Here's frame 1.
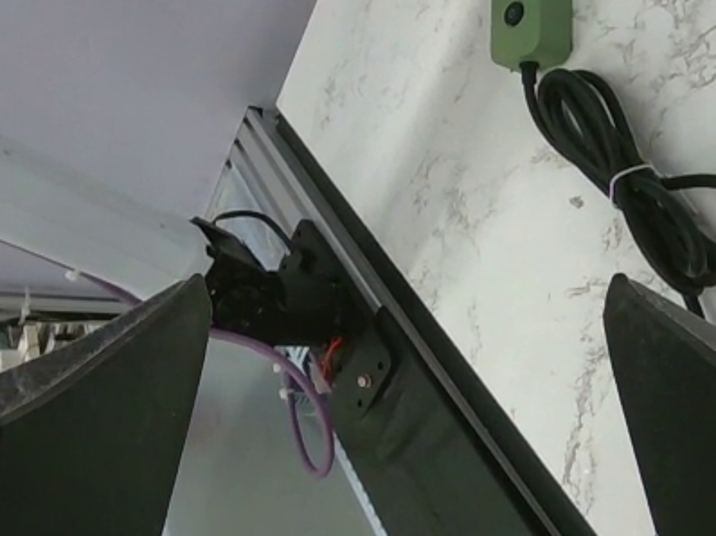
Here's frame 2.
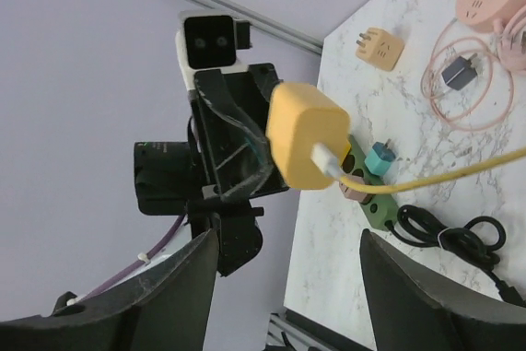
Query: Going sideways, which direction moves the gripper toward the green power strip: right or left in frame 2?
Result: Right.
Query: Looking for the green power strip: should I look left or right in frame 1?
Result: Right.
